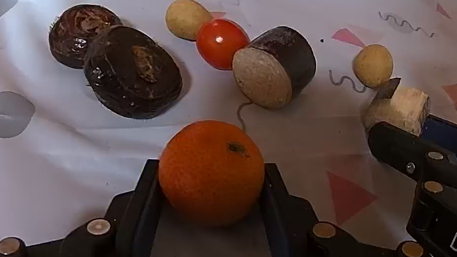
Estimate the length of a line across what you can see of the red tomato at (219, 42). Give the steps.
Actual span ≈ 2.6 cm
Endpoints: (207, 62), (233, 21)
Span in the image = √((233 − 207)² + (62 − 21)²) = 49 px
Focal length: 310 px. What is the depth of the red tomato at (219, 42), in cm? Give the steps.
Depth = focal length × actual span ÷ span in the image = 310 × 2.6 ÷ 49 = 16.4 cm
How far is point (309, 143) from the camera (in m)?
0.140
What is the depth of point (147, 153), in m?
0.127
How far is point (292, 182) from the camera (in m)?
0.124
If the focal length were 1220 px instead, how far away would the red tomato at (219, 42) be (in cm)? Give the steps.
Depth = focal length × actual span ÷ span in the image = 1220 × 2.6 ÷ 49 = 64.7 cm
